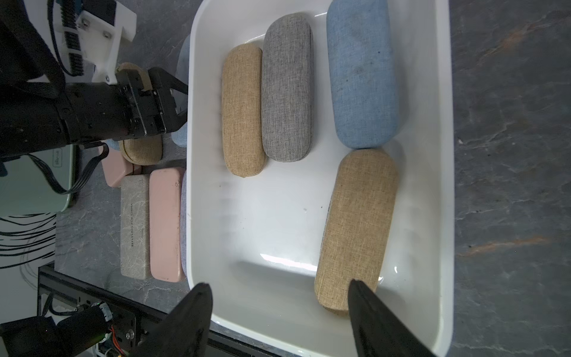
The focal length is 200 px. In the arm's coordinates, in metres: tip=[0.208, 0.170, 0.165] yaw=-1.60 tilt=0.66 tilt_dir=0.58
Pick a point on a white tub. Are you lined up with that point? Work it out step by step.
White tub: pixel (256, 220)
Going straight down, the gripper lands at: (328, 239)
Offset right in the image ≈ -0.103 m
Offset up in the image ≈ 0.008 m
Image right, in the arm's axes = (cos(yaw), sin(yaw)) = (cos(-1.60), sin(-1.60)) = (-0.029, -1.000)
Image up, in the arm's axes = (-sin(yaw), cos(yaw)) = (1.000, -0.029)
Move = offset right × image right + offset up × image up = -0.103 × (-0.029, -1.000) + 0.008 × (1.000, -0.029) = (0.011, 0.103) m
New position = tip + move = (0.208, 0.170) + (0.011, 0.103) = (0.219, 0.273) m
Distance to move = √(0.011² + 0.103²) = 0.104 m
Lined up (within 0.02 m)? 0.104 ≥ 0.02, so no
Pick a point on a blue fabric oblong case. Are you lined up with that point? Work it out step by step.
Blue fabric oblong case: pixel (361, 66)
Going straight down, the gripper lands at: (328, 239)
Offset right in the image ≈ 0.034 m
Offset up in the image ≈ 0.159 m
Image right, in the arm's axes = (cos(yaw), sin(yaw)) = (cos(-1.60), sin(-1.60)) = (-0.029, -1.000)
Image up, in the arm's axes = (-sin(yaw), cos(yaw)) = (1.000, -0.029)
Move = offset right × image right + offset up × image up = 0.034 × (-0.029, -1.000) + 0.159 × (1.000, -0.029) = (0.158, -0.039) m
New position = tip + move = (0.208, 0.170) + (0.158, -0.039) = (0.366, 0.131) m
Distance to move = √(0.158² + (-0.039)²) = 0.163 m
Lined up (within 0.02 m)? 0.163 ≥ 0.02, so no
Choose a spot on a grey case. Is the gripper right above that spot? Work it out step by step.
Grey case: pixel (135, 258)
Going straight down, the gripper lands at: (328, 239)
Offset right in the image ≈ -0.314 m
Offset up in the image ≈ -0.059 m
Image right, in the arm's axes = (cos(yaw), sin(yaw)) = (cos(-1.60), sin(-1.60)) = (-0.029, -1.000)
Image up, in the arm's axes = (-sin(yaw), cos(yaw)) = (1.000, -0.029)
Move = offset right × image right + offset up × image up = -0.314 × (-0.029, -1.000) + (-0.059) × (1.000, -0.029) = (-0.050, 0.316) m
New position = tip + move = (0.208, 0.170) + (-0.050, 0.316) = (0.158, 0.486) m
Distance to move = √((-0.050)² + 0.316²) = 0.320 m
Lined up (within 0.02 m)? 0.320 ≥ 0.02, so no
